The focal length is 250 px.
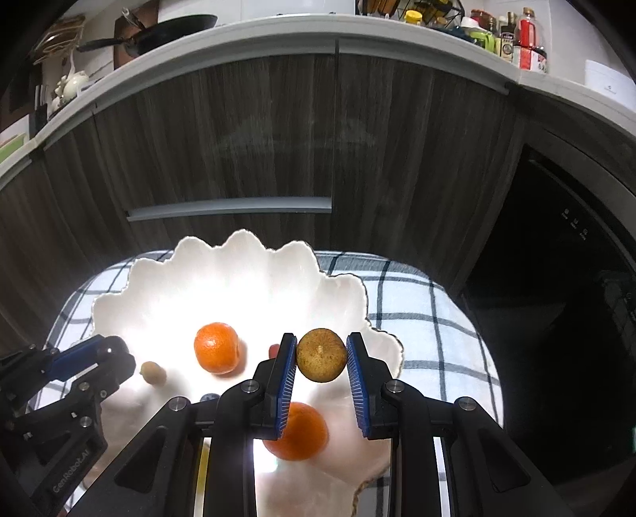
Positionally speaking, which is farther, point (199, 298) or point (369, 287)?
point (369, 287)

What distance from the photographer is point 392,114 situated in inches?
14.55

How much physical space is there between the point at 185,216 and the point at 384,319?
0.539 meters

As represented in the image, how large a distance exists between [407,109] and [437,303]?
354 millimetres

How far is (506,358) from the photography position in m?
0.420

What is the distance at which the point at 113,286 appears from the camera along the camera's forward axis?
26.2 centimetres

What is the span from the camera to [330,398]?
17.6 centimetres

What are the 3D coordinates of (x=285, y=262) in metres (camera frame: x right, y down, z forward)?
(-0.033, -0.011, 0.224)

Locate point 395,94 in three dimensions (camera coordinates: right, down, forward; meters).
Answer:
(0.134, -0.324, 0.340)

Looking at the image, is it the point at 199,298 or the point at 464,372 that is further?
the point at 199,298

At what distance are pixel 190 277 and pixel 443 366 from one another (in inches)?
10.49

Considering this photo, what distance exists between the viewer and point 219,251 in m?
0.233

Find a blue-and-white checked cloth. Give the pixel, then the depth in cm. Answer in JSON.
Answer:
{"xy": [429, 318], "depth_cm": 23.6}

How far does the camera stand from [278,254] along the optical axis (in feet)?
0.741

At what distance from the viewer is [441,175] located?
450 mm

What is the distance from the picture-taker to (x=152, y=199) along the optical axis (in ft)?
1.631

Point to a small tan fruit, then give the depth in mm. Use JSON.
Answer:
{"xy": [153, 373], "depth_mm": 170}

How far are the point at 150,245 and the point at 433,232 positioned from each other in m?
0.796

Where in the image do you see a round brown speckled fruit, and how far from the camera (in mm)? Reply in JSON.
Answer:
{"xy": [321, 355], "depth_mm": 108}

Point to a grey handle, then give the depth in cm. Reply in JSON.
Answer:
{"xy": [231, 209], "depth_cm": 52.0}

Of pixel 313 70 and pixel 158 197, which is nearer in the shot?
pixel 313 70
